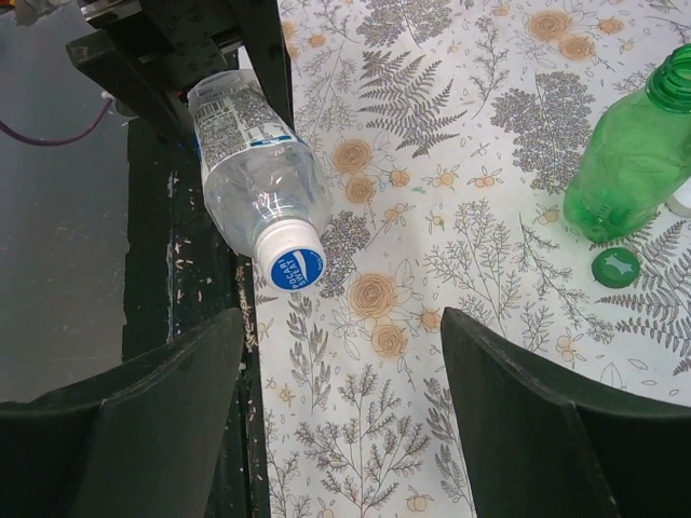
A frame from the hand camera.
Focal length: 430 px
Operator: If the white cap seen at [288, 253] is towed to the left on screen, is it being pulled toward the green cap seen at [618, 264]?
Robot: no
Operator: With equal real widths, which would appear wider in the image: the white cap seen at [288, 253] or the green cap seen at [618, 264]?
Robot: the white cap
Operator: Suppose each object is pasted where the other one was. Is the white cap seen at [288, 253] now to the left or right of the green cap seen at [618, 264]?
Robot: right
Operator: Suppose we store range-from-camera for the green cap seen at [618, 264] and the white cap seen at [288, 253]. Which gets the minimum of the two ranges, the white cap seen at [288, 253] or the green cap seen at [618, 264]?
Robot: the white cap
Operator: Someone who gets it wrong says the green bottle seen at [637, 157] is on which side of the gripper in the camera view, right or left?
Robot: left
Operator: If the green bottle seen at [637, 157] were slid right in the camera's view with the gripper held still, would the two get closer?
Robot: no
